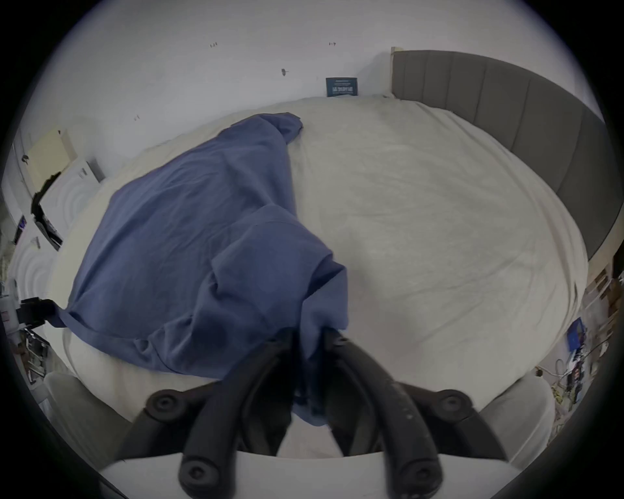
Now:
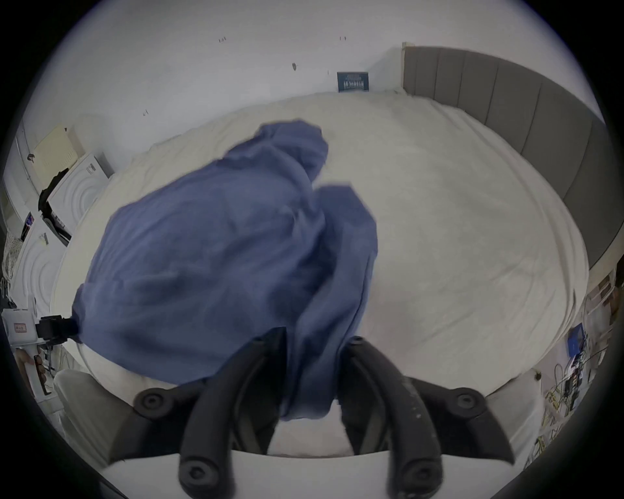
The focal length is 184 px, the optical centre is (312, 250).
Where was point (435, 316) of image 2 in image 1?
[430, 315]
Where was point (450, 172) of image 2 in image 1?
[438, 168]
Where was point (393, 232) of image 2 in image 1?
[380, 228]
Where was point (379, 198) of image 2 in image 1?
[365, 194]
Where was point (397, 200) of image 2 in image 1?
[385, 196]
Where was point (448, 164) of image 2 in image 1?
[437, 161]
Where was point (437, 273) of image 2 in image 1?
[430, 268]
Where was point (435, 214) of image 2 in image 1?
[425, 209]
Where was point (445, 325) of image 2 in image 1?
[441, 324]
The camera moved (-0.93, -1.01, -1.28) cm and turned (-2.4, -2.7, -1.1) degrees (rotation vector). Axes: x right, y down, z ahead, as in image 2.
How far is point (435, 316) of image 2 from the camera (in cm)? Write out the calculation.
In image 1: (430, 315)
Lens distortion: too large to triangulate
Depth by eye: about 14.3 cm
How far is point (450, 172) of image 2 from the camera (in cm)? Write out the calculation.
In image 1: (438, 168)
Lens distortion: too large to triangulate
Depth by eye: about 23.6 cm
